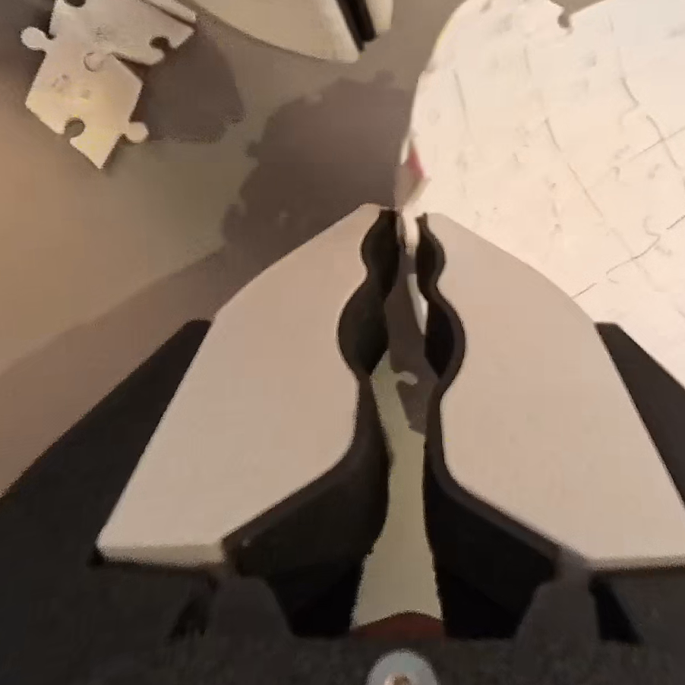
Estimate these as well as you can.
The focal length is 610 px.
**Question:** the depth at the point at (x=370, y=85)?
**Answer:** 18.7 centimetres

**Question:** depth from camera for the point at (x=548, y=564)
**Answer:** 6.5 centimetres

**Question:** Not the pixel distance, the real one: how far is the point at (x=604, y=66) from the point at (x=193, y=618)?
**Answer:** 16.1 centimetres

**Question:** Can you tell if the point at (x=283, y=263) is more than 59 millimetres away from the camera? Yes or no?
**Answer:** Yes

